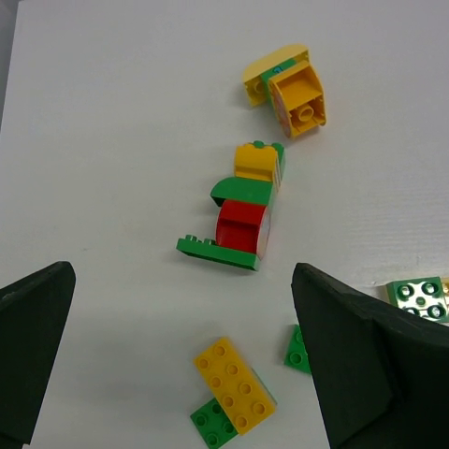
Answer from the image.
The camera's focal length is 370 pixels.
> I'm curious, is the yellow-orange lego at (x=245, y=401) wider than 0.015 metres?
Yes
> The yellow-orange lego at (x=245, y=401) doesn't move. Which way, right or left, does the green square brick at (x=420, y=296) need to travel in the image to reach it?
Left
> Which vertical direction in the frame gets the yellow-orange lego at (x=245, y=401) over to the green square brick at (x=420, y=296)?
Up
